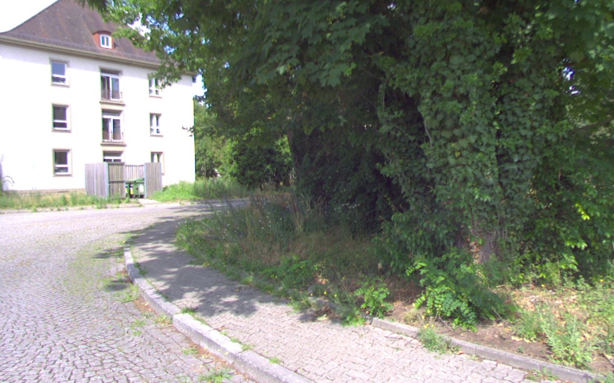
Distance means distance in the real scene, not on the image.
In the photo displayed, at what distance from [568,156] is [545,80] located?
1.20 metres

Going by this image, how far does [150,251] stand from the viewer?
1008 cm

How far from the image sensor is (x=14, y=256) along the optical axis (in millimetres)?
10142

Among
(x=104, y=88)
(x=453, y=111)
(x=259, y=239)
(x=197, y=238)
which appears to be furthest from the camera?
(x=104, y=88)

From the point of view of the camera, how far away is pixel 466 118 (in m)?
4.61

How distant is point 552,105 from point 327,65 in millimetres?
2406

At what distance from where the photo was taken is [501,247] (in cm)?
505

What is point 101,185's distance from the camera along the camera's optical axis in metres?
31.1

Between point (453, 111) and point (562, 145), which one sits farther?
point (562, 145)

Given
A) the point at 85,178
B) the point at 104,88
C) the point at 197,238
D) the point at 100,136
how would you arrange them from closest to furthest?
the point at 197,238 → the point at 85,178 → the point at 100,136 → the point at 104,88

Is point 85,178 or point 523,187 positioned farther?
point 85,178

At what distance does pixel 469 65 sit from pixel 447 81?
0.30m

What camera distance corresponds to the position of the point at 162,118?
44321 millimetres

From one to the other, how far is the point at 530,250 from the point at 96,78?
4107cm

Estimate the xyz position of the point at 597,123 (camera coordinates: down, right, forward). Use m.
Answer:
(-1.05, 4.60, 7.48)

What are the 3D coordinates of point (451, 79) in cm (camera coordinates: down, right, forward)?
(-106, 140, 456)

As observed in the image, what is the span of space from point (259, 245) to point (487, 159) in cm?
438

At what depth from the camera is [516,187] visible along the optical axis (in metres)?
5.05

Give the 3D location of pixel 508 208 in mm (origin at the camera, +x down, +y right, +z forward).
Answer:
(169, 2094, 4914)

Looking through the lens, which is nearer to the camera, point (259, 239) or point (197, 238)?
point (259, 239)

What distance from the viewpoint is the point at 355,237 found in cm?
898

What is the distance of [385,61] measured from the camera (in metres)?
4.79

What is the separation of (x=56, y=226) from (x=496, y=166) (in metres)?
16.9
